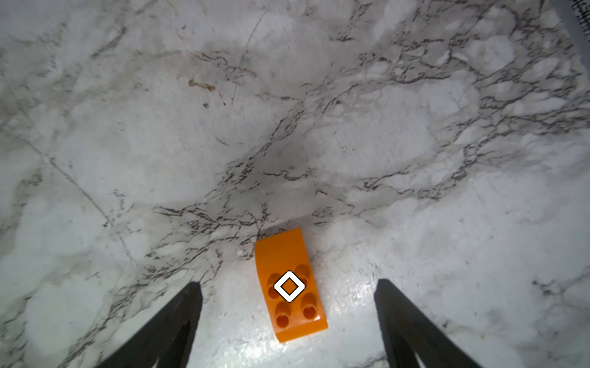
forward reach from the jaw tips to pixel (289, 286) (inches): 0.7
